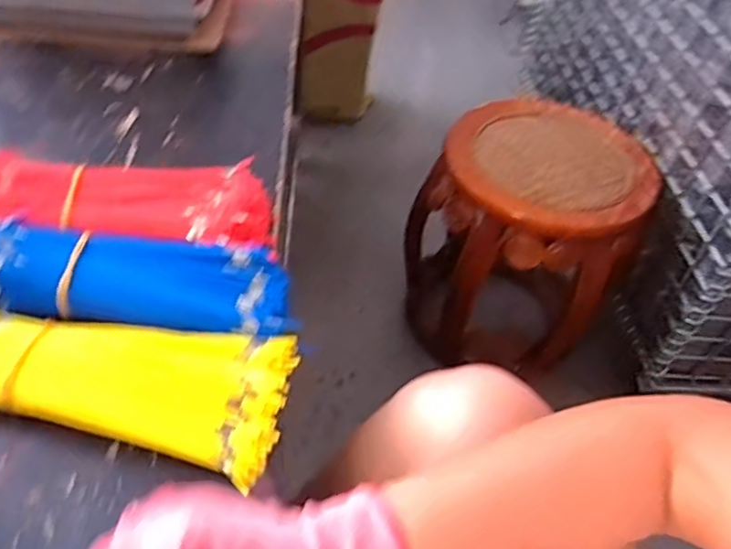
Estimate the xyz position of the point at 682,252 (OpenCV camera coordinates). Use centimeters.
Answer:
(46.9, -3.3, 97.8)

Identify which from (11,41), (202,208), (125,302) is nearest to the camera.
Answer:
(125,302)

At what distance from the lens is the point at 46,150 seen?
629 mm

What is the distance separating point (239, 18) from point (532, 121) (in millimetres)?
489

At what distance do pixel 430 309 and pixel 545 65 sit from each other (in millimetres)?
725

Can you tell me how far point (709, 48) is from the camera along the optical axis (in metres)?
0.90

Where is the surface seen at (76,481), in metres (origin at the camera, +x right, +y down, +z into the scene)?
(-0.188, 0.135, 0.397)

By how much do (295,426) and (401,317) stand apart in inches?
12.61

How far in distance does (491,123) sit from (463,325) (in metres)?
0.34

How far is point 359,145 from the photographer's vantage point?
155.5 cm

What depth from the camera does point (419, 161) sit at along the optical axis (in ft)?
5.16

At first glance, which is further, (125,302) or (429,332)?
(429,332)

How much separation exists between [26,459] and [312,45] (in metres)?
1.15

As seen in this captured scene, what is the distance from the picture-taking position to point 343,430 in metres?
1.06

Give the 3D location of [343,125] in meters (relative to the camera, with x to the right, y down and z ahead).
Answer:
(-0.057, -0.371, 1.579)

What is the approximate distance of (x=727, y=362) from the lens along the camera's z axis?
103.3cm

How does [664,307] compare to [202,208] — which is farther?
[664,307]

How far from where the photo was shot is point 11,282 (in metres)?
0.45

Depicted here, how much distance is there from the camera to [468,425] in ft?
1.48

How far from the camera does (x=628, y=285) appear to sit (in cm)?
116.5

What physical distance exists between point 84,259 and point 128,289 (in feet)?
0.16

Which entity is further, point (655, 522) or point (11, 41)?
point (11, 41)

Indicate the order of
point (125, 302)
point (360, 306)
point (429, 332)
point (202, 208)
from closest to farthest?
point (125, 302), point (202, 208), point (429, 332), point (360, 306)
